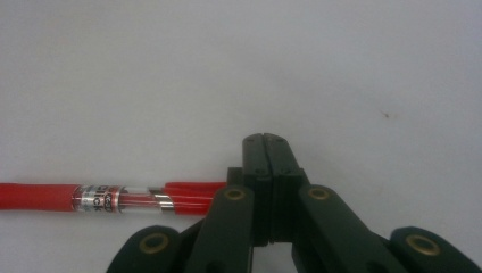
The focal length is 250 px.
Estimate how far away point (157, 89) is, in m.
0.14
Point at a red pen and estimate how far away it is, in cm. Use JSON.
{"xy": [183, 197], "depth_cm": 9.0}
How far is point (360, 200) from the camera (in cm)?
11.8
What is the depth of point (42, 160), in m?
0.12
